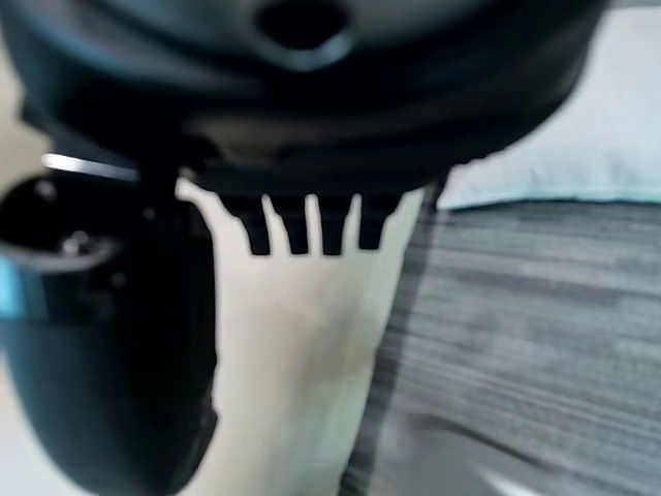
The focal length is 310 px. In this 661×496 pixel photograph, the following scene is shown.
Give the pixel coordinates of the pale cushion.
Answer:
(563, 125)

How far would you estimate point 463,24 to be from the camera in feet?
0.14

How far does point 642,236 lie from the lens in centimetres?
49.8

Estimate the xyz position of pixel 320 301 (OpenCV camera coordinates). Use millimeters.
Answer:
(-9, 44, 317)

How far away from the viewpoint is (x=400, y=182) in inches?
3.19

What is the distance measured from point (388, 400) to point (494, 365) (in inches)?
7.45

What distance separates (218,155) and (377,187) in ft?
0.13

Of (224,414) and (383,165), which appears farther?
(224,414)

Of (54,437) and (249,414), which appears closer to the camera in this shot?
(54,437)

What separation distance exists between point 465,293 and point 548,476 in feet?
0.95

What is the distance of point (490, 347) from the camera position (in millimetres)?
539

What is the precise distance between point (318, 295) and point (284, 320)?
0.142ft

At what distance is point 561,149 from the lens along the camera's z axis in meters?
0.51

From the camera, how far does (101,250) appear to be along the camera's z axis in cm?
6.2

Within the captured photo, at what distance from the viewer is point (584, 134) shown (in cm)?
49.8

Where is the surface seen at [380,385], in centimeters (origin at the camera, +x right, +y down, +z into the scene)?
(9.3, 23.4, 56.8)

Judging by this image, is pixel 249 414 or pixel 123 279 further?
pixel 249 414

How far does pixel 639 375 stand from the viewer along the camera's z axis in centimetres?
44.1
